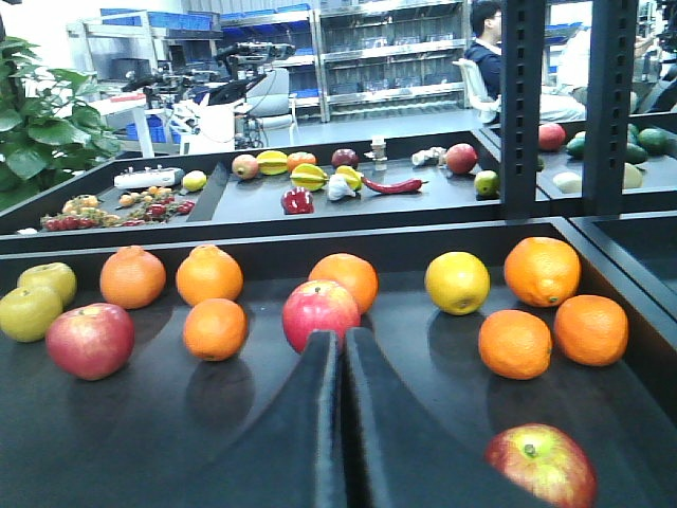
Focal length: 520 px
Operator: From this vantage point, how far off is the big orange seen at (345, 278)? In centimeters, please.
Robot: 68.9 centimeters
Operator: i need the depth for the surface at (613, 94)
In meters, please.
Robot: 0.761 meters
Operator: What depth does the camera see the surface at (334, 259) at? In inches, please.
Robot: 28.2 inches
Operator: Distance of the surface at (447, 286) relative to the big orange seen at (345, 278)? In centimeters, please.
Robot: 13.2 centimeters
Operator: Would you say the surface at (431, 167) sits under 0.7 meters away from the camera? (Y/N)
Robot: N
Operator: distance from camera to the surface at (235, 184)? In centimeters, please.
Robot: 154.5 centimeters
